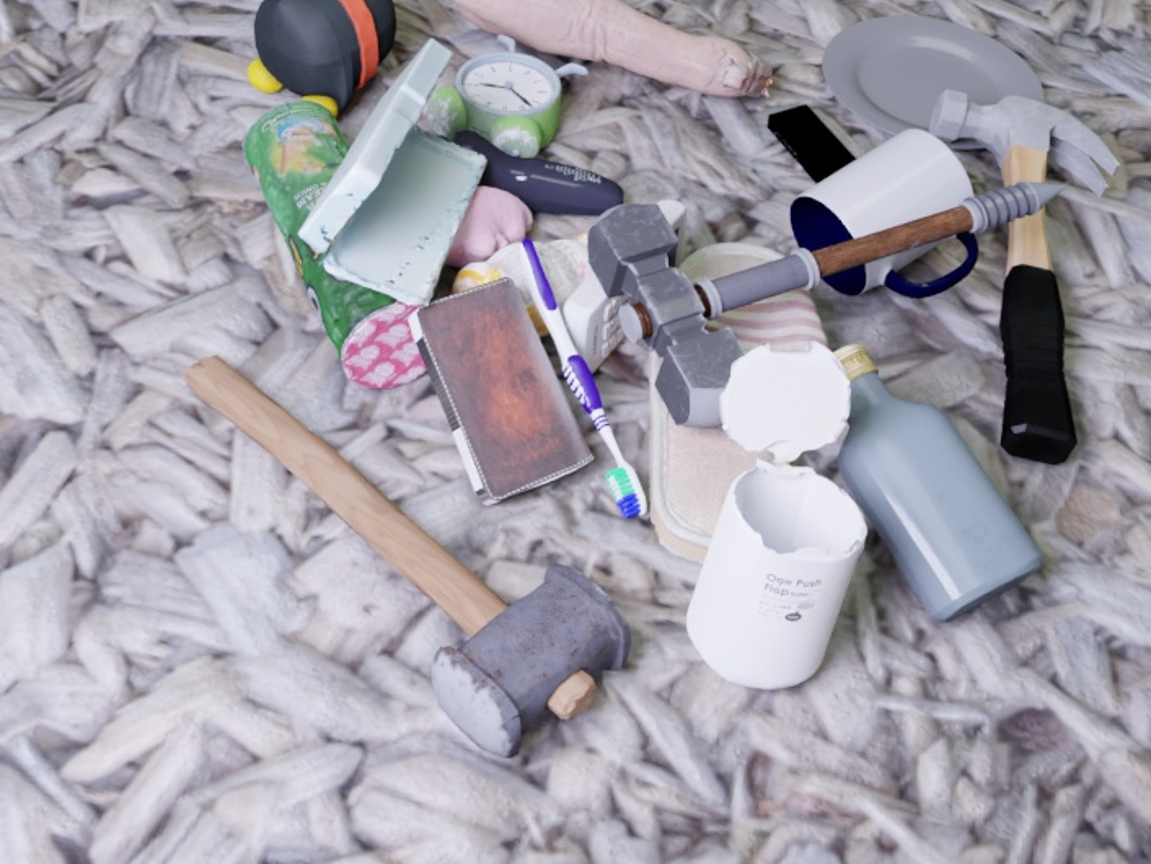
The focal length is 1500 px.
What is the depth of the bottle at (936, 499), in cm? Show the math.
Opposite edges: (835, 350), (996, 592)
True size ≈ 16.8 cm
Size in the image = sqrt((996 - 835)^2 + (592 - 350)^2) = 291 px
Depth = focal length * true size / size in the image = 1500 * 16.8 / 291 = 86.6 cm
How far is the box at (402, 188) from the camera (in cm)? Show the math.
Opposite edges: (451, 53), (320, 264)
True size ≈ 15.5 cm
Size in the image = sqrt((451 - 320)^2 + (264 - 53)^2) = 248 px
Depth = focal length * true size / size in the image = 1500 * 15.5 / 248 = 93.8 cm
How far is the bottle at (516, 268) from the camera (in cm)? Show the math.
Opposite edges: (455, 275), (589, 275)
True size ≈ 8.6 cm
Size in the image = 589 - 455 = 134 px
Depth = focal length * true size / size in the image = 1500 * 8.6 / 134 = 96.3 cm
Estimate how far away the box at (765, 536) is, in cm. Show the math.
Opposite edges: (815, 342), (760, 689)
True size ≈ 18.6 cm
Size in the image = sqrt((815 - 760)^2 + (689 - 342)^2) = 351 px
Depth = focal length * true size / size in the image = 1500 * 18.6 / 351 = 79.5 cm
